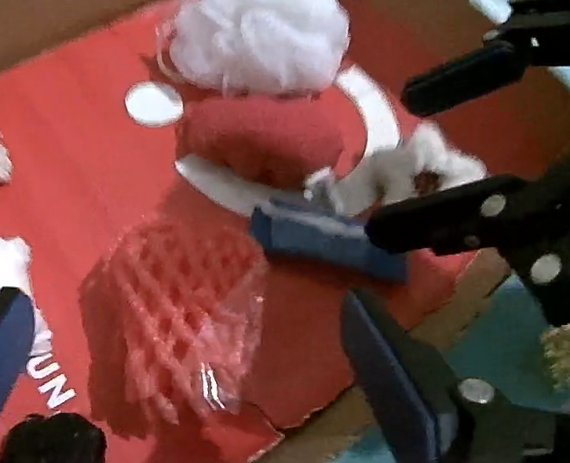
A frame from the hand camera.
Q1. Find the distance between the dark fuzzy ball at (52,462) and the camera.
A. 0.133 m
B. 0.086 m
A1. A

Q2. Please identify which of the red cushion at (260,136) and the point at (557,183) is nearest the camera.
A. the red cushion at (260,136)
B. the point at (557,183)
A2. B

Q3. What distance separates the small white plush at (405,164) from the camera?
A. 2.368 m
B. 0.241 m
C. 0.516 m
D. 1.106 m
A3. B

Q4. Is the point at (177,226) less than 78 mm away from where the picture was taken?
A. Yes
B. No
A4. B

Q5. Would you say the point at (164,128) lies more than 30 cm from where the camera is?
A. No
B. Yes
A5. A

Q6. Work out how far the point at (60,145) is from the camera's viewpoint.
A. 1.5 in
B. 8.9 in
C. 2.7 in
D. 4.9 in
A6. B

